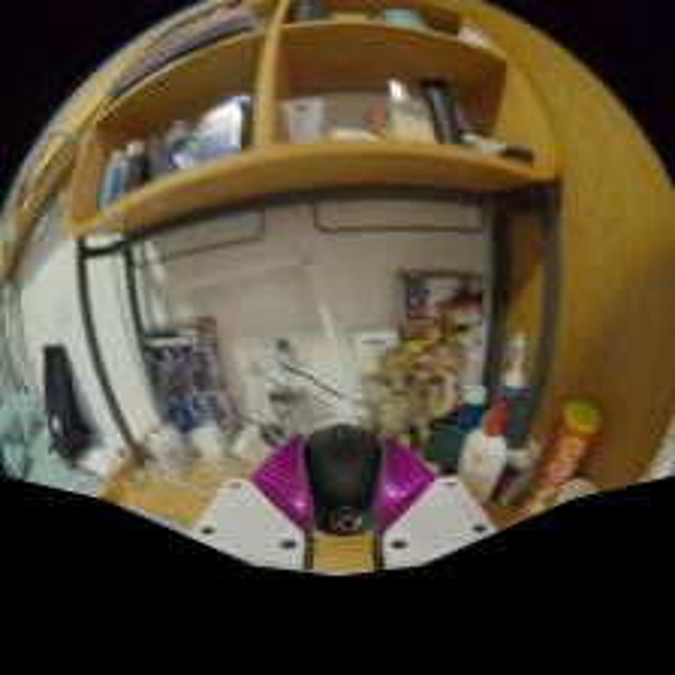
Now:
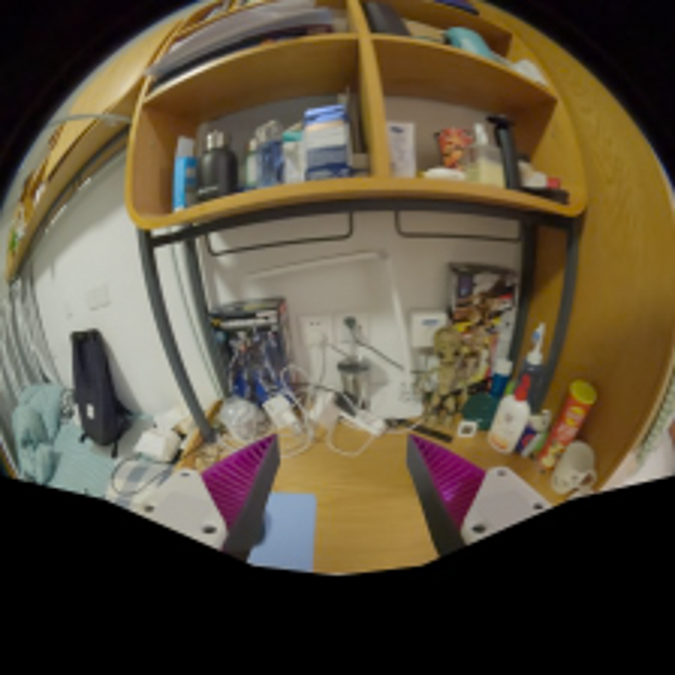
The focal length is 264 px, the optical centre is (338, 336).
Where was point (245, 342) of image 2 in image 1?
[171, 363]
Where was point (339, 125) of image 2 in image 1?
[231, 110]
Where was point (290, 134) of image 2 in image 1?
[196, 132]
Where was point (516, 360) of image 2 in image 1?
[493, 385]
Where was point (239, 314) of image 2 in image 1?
[164, 333]
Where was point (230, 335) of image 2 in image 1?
[157, 355]
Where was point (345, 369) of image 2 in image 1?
[277, 399]
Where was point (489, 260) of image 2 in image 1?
[450, 265]
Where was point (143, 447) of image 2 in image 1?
[91, 464]
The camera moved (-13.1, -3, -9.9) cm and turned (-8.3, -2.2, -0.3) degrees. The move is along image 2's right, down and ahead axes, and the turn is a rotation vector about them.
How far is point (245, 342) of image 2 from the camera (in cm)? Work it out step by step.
Match in image 1: (171, 363)
Lens distortion: too large to triangulate
Depth by eye: about 63.1 cm
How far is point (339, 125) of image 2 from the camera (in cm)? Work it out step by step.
Match in image 1: (231, 110)
Lens distortion: too large to triangulate
Depth by eye: about 28.0 cm
